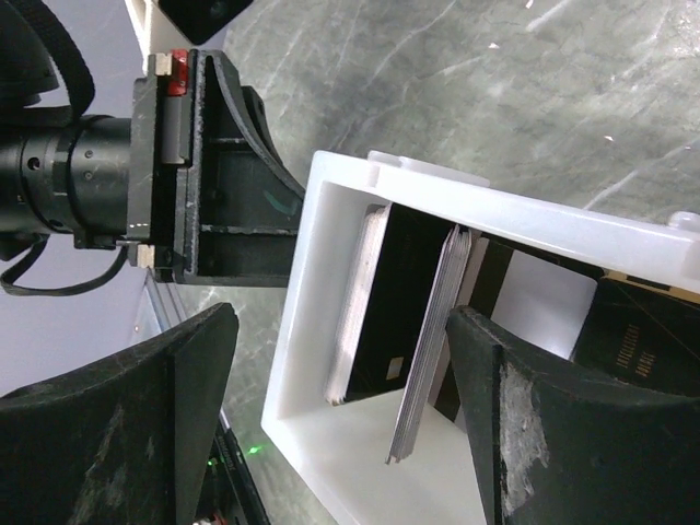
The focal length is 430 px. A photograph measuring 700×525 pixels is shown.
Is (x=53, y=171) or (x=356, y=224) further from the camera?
(x=53, y=171)

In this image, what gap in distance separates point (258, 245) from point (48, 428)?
0.131 m

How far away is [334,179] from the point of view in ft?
0.443

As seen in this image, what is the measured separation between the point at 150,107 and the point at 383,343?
0.432ft

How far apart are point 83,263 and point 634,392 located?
1.913 ft

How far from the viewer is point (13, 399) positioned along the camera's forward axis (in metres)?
0.068

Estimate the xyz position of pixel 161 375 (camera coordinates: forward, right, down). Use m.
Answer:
(0.092, -0.043, 0.025)

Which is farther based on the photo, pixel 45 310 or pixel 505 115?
pixel 45 310

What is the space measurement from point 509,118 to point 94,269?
52.5 cm

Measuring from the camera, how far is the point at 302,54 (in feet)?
1.016

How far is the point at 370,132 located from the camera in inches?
9.96

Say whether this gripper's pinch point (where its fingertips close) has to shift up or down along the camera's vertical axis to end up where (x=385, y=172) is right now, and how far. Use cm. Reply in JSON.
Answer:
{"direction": "up", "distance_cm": 4.2}

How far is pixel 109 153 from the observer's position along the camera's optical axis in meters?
0.184

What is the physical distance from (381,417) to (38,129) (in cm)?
19.6

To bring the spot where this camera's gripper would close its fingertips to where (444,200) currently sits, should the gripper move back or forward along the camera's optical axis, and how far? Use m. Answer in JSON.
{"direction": "back", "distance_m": 0.040}

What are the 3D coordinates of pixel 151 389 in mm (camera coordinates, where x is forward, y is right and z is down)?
(88, -43, 27)

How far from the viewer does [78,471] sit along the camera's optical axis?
0.065 m

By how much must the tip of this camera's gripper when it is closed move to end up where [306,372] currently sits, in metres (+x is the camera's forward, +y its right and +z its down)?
(0.010, -0.016, 0.025)

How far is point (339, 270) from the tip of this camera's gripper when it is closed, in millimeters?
13

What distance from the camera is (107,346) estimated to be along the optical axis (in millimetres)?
613

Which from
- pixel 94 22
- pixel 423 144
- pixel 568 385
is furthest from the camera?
pixel 94 22

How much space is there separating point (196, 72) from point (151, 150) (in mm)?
38

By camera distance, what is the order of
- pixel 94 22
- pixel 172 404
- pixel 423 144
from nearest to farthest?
pixel 172 404
pixel 423 144
pixel 94 22

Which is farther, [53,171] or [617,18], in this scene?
[53,171]

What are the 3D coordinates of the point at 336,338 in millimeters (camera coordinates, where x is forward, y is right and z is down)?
(158, -8, 29)

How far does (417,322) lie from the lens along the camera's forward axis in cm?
15.9

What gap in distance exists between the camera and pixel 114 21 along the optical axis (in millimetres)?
376
